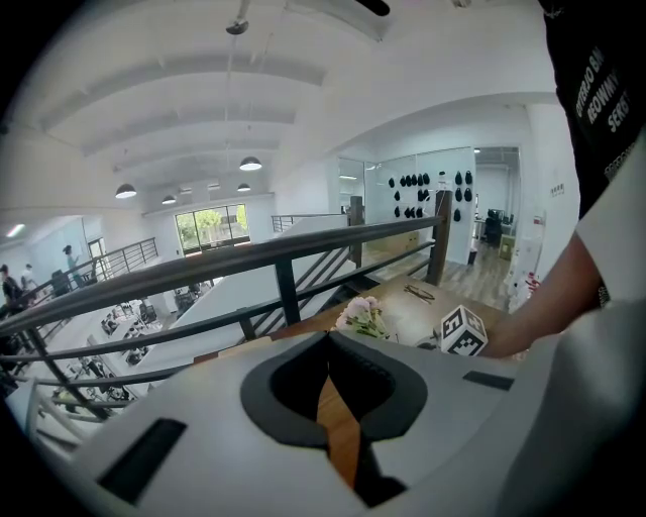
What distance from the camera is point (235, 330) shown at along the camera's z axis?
164.1cm

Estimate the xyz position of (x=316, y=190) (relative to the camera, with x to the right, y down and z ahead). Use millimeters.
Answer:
(-203, -1609, 3487)

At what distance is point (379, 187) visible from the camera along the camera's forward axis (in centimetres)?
392.9

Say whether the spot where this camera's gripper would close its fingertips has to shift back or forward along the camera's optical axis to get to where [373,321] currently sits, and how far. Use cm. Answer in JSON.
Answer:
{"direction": "forward", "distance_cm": 33.4}

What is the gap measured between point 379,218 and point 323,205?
1.774 meters

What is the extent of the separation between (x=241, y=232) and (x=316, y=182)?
418.6 cm

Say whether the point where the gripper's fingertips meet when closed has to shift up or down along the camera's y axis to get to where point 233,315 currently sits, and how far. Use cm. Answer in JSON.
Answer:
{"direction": "down", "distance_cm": 15.2}

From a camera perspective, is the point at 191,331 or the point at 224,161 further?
the point at 224,161

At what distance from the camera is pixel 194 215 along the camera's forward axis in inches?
185.07

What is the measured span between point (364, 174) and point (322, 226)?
250.9 cm

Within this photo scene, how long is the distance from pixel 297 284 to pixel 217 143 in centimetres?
470.9

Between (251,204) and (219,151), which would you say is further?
(251,204)

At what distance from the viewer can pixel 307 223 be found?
216.8 cm

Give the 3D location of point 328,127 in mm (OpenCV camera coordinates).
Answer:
(68, -2405, 2332)

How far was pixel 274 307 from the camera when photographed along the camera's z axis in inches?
21.43

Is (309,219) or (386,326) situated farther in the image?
(309,219)

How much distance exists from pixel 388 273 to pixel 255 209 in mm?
5517

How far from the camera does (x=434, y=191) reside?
108.27 inches

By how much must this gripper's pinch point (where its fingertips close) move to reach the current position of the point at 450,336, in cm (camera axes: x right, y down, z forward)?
(21.8, 9.0, 10.0)

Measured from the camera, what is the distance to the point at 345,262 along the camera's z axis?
261.3 centimetres

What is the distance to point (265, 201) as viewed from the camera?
5851 millimetres

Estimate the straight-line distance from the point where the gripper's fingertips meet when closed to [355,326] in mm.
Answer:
383

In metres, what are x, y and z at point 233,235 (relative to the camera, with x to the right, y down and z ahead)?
(-3.760, -0.886, 5.726)

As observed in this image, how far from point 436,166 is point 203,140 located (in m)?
5.817

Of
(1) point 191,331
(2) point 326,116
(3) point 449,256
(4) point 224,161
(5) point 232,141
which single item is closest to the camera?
(1) point 191,331

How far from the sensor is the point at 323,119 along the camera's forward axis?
7.722 feet

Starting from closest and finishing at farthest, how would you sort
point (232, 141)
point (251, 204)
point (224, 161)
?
point (232, 141), point (224, 161), point (251, 204)
